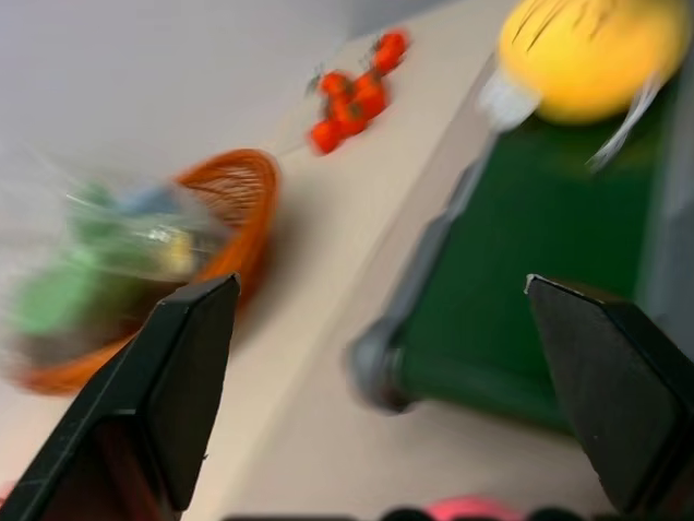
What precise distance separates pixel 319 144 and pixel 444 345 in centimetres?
40.3

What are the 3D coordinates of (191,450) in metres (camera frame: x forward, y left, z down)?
(0.073, 0.027, 0.032)

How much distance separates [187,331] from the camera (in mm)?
72

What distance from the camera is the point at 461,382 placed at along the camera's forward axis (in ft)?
0.491

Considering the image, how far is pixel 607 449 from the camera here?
2.90 inches

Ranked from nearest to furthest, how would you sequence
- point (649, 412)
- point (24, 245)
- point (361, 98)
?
point (649, 412) → point (24, 245) → point (361, 98)

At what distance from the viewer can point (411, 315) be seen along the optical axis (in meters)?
0.179

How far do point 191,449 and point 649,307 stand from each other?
0.431 ft

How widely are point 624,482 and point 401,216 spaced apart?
294 mm

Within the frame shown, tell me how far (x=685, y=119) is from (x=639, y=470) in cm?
16.9

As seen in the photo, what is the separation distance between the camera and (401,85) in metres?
0.568

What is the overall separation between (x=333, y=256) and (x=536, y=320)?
0.890 feet

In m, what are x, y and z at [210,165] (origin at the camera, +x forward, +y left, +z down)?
(0.467, 0.149, -0.103)

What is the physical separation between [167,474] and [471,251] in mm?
151

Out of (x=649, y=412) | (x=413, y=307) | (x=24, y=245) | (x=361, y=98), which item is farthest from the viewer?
(x=361, y=98)

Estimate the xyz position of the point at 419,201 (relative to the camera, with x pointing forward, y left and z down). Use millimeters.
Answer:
(357, -60, -49)

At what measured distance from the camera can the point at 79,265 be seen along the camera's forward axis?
292mm

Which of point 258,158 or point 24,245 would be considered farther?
point 258,158

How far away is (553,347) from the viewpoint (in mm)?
92

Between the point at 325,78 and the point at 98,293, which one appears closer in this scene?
the point at 98,293

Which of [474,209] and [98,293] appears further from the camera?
[98,293]

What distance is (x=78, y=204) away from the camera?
12.34 inches

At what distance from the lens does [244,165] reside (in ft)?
1.429
